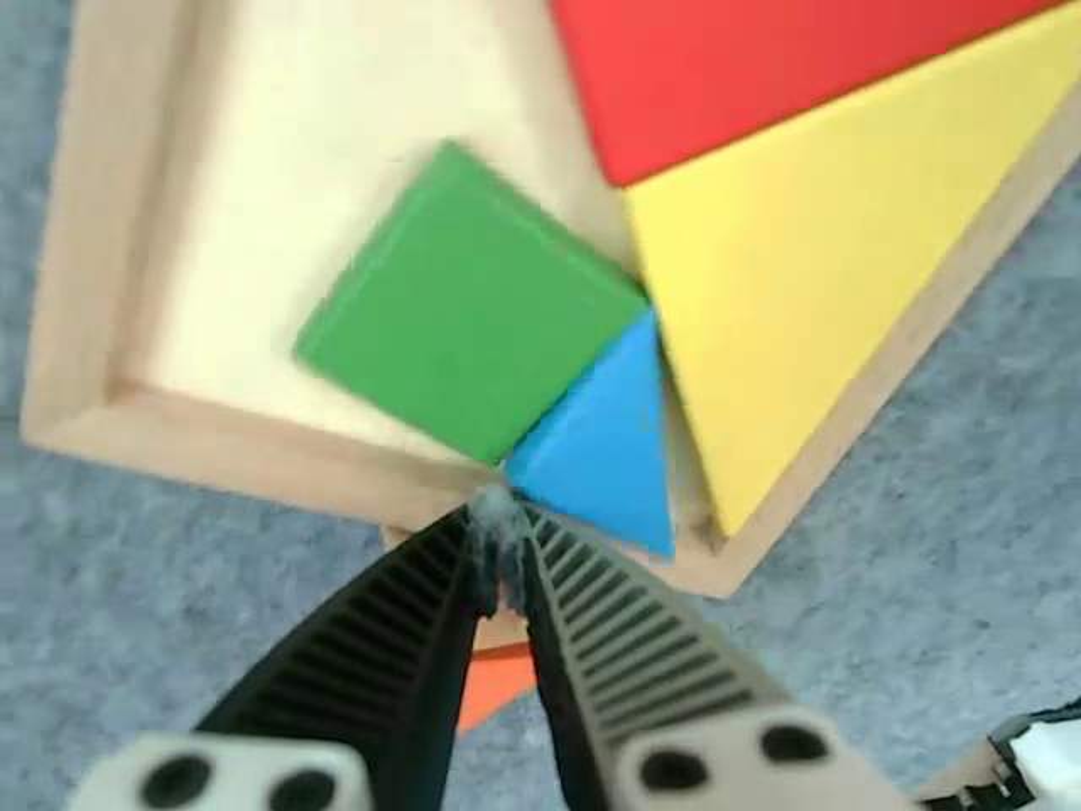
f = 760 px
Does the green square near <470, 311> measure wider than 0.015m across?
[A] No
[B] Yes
[B] Yes
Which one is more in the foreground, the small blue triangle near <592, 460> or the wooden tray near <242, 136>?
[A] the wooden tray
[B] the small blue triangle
[A] the wooden tray
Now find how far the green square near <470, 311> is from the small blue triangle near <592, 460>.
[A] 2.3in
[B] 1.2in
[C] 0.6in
[B] 1.2in
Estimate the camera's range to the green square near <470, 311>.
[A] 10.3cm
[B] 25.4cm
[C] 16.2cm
[A] 10.3cm
